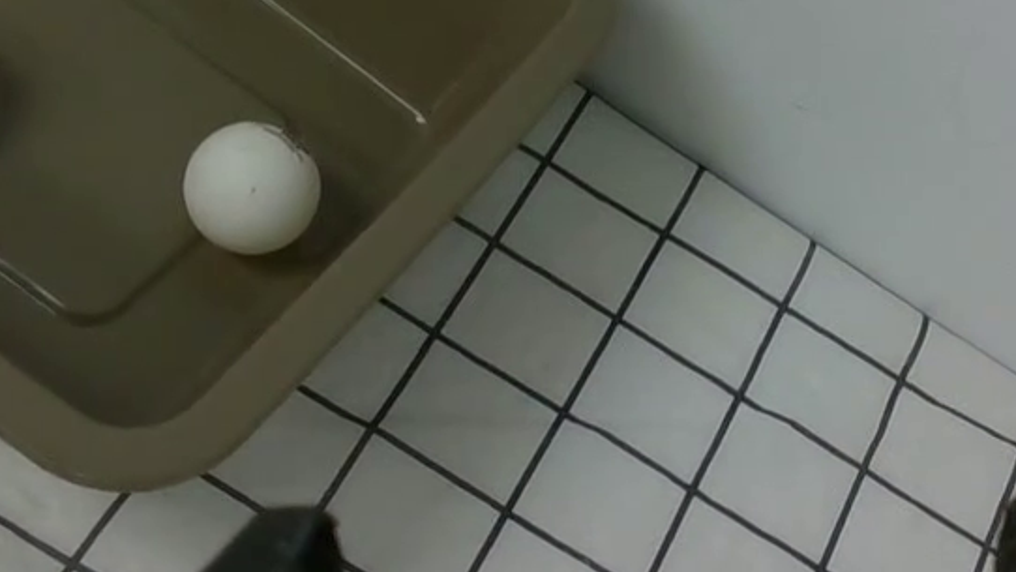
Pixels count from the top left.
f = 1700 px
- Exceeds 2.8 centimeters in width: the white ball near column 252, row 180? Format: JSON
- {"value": true}
